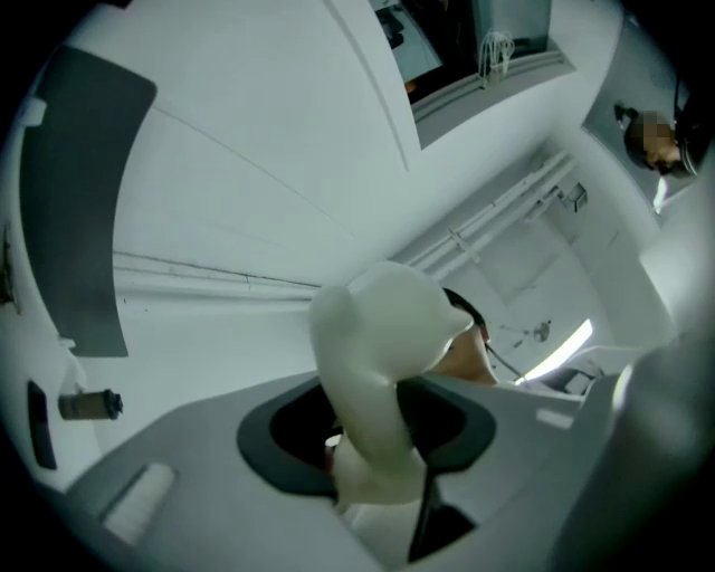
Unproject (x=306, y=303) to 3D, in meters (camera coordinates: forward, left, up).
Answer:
(1.400, 0.455, -0.157)

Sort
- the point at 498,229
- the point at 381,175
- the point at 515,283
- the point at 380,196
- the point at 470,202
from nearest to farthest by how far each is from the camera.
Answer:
the point at 381,175
the point at 380,196
the point at 498,229
the point at 470,202
the point at 515,283

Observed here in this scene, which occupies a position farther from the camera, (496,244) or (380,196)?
(496,244)

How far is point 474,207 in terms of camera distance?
1.403 m

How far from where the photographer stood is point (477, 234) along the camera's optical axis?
4.484ft

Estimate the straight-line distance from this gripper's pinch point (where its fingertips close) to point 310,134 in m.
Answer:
0.628

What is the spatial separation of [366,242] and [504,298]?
1839mm

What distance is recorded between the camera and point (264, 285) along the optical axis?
84.0 cm

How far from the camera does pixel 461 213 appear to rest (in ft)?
4.743

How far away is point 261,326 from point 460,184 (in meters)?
1.813

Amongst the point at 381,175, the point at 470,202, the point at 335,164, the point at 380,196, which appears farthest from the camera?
the point at 470,202

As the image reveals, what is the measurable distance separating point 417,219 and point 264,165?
45.04 inches

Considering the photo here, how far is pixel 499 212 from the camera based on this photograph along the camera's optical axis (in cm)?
126.2

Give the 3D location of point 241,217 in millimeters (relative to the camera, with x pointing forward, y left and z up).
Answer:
(532, 443, 255)

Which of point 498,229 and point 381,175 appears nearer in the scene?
point 381,175

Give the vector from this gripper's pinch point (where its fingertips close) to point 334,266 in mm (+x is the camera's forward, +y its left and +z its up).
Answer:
(1129, 196, 193)

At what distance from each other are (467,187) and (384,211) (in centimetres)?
89.4

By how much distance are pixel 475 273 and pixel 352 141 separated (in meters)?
1.996

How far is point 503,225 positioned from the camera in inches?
48.48

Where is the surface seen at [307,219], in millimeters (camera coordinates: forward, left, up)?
(730, 240, 304)

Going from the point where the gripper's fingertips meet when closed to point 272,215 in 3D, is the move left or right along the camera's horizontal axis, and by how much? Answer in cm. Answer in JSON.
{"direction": "left", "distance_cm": 36.1}

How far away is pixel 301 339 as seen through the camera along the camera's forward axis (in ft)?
4.252

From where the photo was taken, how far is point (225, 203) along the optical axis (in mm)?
450

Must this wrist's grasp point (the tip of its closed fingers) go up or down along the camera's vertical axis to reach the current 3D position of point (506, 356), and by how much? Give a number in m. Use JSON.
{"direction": "down", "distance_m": 0.851}

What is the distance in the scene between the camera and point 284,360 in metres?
1.051

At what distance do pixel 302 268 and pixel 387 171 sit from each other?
740mm

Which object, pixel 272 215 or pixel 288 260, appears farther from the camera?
pixel 288 260
